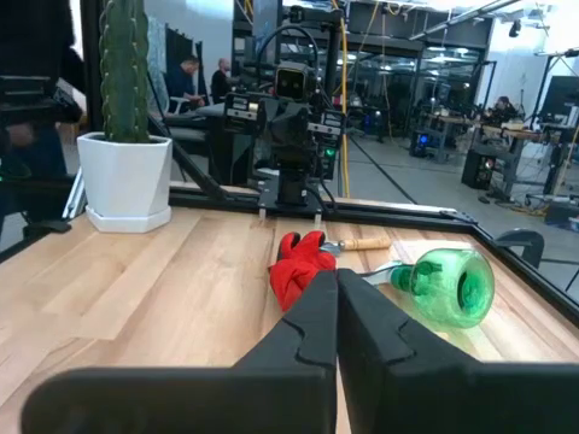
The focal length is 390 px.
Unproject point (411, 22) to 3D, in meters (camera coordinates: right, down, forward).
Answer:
(1.830, -2.906, 5.766)

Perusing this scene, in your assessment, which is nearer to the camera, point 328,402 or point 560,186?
point 328,402

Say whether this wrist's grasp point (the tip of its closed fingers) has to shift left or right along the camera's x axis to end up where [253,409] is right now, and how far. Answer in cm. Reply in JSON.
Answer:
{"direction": "left", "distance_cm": 1.6}

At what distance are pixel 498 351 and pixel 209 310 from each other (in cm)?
31.9

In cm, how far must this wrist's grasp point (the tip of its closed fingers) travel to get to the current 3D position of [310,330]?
4.1

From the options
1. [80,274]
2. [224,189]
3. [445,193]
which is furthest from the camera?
[445,193]

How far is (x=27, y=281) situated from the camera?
0.46 metres

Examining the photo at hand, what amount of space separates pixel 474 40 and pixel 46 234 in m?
6.51

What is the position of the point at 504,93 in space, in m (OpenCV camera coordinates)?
(3.134, -1.797, 5.575)

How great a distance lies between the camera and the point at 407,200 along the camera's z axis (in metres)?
4.28

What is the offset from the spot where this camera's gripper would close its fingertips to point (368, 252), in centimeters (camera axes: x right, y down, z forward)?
(11.7, 3.9, 53.1)

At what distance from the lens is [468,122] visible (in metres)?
5.61

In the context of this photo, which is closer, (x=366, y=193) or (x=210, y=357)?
(x=210, y=357)

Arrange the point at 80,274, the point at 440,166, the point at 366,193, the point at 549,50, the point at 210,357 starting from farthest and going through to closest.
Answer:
the point at 440,166
the point at 549,50
the point at 366,193
the point at 80,274
the point at 210,357

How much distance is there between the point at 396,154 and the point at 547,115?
2313 millimetres

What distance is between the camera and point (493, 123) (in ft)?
17.64

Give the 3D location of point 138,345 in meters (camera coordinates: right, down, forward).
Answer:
(-0.143, 0.122, 0.370)

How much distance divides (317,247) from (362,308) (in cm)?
40.0

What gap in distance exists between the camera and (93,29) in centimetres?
64.5

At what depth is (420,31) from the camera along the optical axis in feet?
19.06

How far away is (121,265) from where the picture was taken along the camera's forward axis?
20.23 inches

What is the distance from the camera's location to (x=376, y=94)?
6.20 metres

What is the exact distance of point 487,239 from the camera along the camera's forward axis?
2.338 ft

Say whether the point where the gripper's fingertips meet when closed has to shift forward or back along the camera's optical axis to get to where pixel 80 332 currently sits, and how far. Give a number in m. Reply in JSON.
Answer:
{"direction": "forward", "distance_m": 0.271}

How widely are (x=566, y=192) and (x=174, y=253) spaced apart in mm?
5260

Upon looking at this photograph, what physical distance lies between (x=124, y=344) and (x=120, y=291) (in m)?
0.10

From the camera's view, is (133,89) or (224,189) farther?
(224,189)
